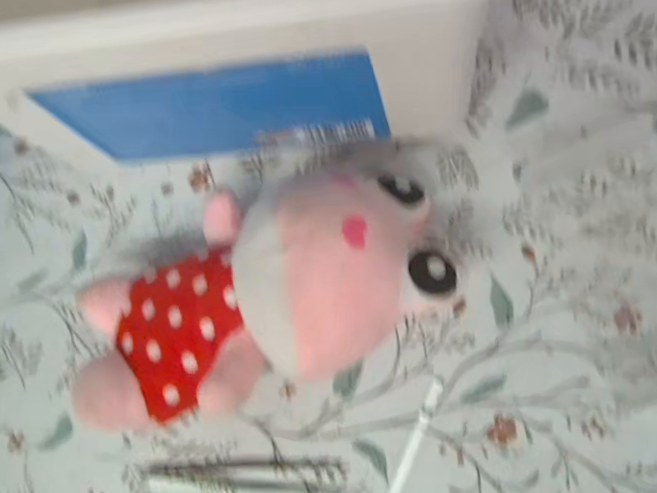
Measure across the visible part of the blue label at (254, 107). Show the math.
True span: about 18.2 cm
Edges: (69, 128), (379, 93)
Span in the image = sqrt((379 - 69)^2 + (128 - 93)^2) = 312 px
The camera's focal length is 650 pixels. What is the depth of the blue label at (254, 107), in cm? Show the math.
Distance = focal length * true span / span in the image = 650 * 18.2 / 312 = 37.9 cm
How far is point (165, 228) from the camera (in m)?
0.433
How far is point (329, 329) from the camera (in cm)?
31.2
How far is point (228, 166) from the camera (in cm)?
43.7
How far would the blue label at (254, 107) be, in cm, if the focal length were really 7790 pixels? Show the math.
Distance = focal length * true span / span in the image = 7790 * 18.2 / 312 = 454.4 cm
